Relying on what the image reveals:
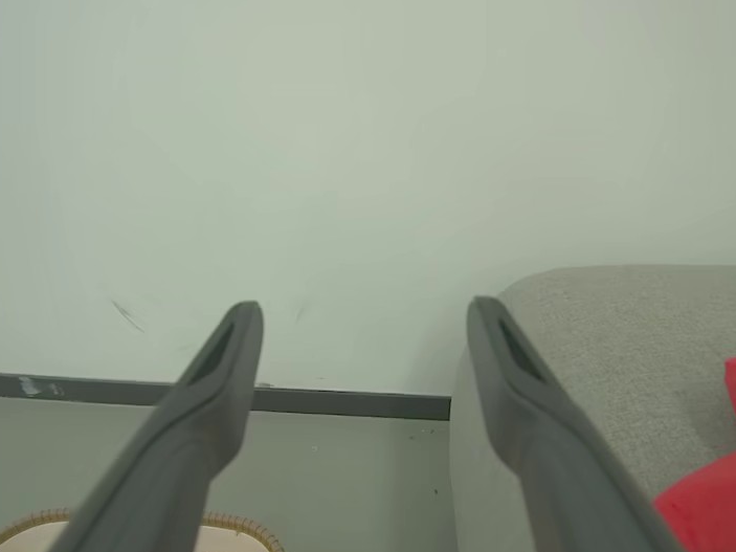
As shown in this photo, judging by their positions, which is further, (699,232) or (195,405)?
(699,232)

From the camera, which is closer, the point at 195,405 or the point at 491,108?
the point at 195,405

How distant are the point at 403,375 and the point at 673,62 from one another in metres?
0.460

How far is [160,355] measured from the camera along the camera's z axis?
2.384ft

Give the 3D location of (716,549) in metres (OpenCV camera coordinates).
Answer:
(0.138, 0.108, 0.204)

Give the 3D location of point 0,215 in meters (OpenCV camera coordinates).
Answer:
(-0.463, -0.078, 0.626)

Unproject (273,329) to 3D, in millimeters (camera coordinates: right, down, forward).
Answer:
(-124, 70, 683)

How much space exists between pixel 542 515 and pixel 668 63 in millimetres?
542

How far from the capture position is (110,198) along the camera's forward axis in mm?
606

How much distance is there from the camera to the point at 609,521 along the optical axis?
6.3 centimetres

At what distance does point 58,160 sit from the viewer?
586 mm

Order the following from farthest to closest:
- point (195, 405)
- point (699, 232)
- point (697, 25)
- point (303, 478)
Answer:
point (303, 478) → point (699, 232) → point (697, 25) → point (195, 405)

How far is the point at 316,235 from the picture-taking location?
0.612 metres

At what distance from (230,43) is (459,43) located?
22.1 cm

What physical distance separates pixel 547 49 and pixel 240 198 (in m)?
0.348

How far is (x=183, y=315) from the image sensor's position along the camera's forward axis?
27.00 inches

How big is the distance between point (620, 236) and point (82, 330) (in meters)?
0.704

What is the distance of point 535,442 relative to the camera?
76 millimetres

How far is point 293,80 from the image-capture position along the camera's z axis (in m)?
0.525

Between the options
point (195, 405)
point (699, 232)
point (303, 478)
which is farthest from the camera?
point (303, 478)

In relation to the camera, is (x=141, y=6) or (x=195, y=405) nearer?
(x=195, y=405)

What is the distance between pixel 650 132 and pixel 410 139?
234 mm

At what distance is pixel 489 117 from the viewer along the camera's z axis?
531 mm
